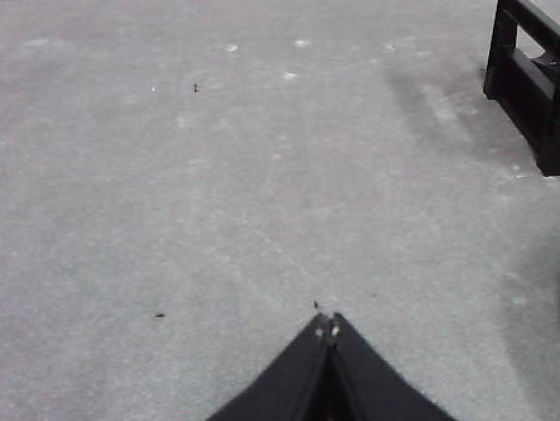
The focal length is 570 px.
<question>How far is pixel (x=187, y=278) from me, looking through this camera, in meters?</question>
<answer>0.286 meters from the camera.</answer>
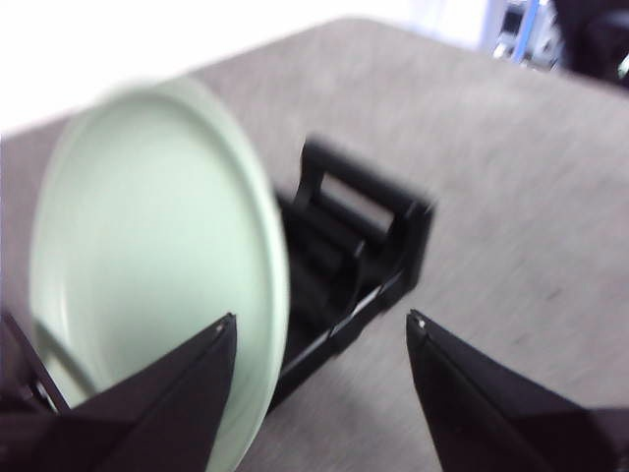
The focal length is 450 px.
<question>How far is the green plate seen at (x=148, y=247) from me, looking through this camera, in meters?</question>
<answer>0.234 meters from the camera.</answer>
